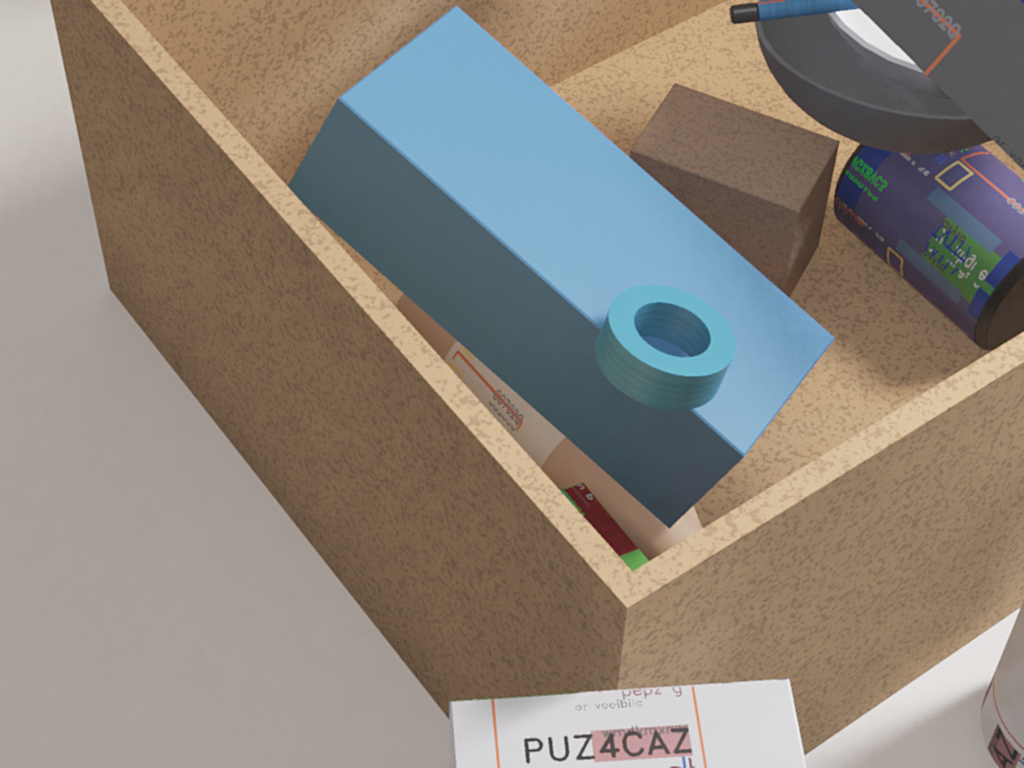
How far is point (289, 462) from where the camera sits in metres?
0.88

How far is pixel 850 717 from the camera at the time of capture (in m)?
0.85

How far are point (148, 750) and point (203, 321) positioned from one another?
0.619 ft

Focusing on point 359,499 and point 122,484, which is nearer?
point 359,499

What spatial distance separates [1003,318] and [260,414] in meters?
0.35

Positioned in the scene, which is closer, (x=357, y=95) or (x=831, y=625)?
(x=831, y=625)

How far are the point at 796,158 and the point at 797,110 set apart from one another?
13.9 cm

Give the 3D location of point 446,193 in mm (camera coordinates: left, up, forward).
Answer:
(27, 77, 815)

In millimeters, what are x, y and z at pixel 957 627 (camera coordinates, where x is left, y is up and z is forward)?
(-191, -105, 861)

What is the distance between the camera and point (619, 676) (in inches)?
26.36

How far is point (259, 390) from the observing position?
868 millimetres

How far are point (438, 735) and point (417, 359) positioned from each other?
0.727 feet

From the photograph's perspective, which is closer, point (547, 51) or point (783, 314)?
point (783, 314)

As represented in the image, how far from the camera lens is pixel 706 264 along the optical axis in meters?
0.86

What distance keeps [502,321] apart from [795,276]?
218 mm

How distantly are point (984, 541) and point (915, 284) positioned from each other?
20.7cm

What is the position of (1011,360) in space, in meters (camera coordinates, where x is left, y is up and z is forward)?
(-0.175, 0.008, 0.703)

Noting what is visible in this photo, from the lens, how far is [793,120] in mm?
1088

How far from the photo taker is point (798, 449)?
948mm

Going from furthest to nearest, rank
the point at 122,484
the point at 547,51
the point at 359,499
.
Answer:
the point at 547,51
the point at 122,484
the point at 359,499

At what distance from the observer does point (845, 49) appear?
1.01 m

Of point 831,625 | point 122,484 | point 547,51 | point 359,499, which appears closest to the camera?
point 831,625

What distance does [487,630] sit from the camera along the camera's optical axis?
761mm
